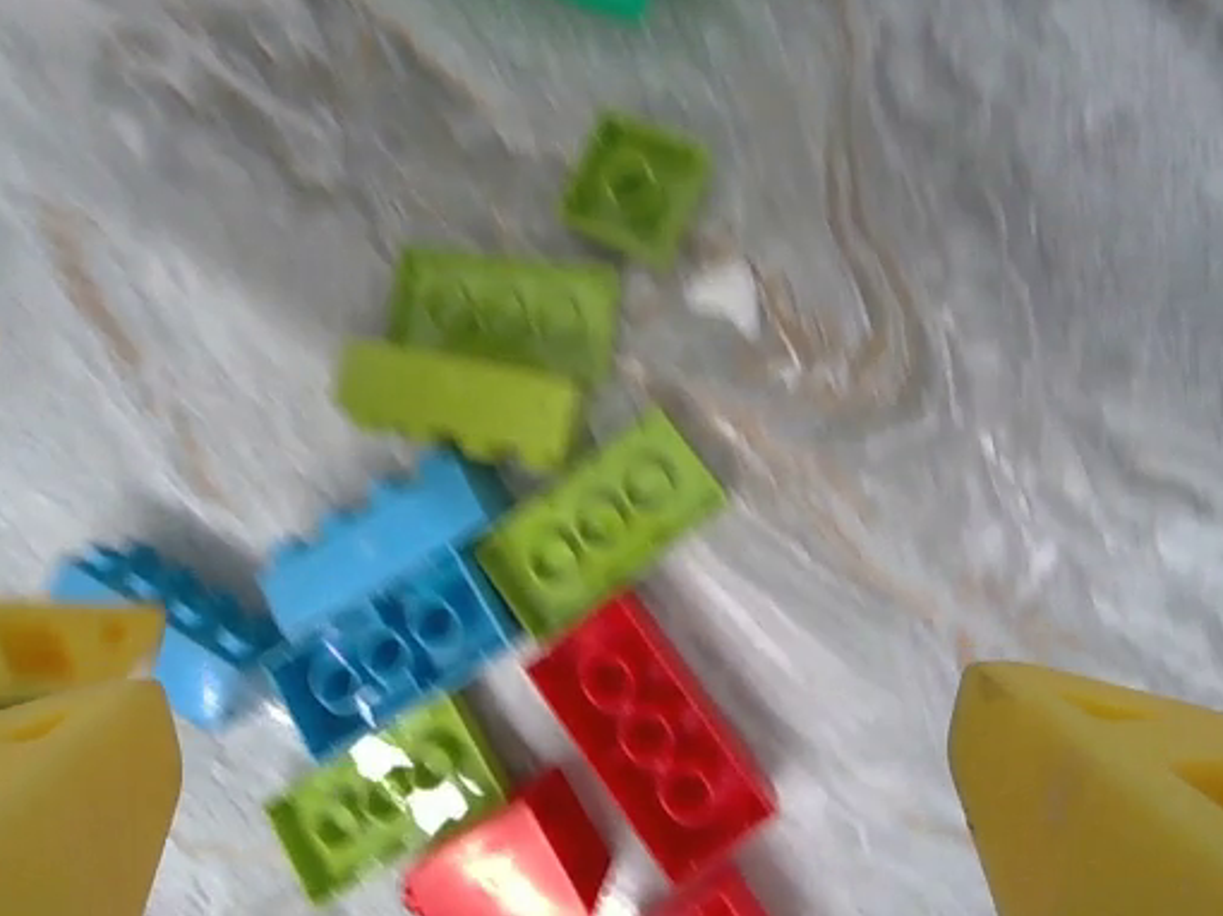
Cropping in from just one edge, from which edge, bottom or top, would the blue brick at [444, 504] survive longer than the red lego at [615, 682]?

bottom

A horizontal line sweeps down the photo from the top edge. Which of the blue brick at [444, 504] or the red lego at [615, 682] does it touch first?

the blue brick

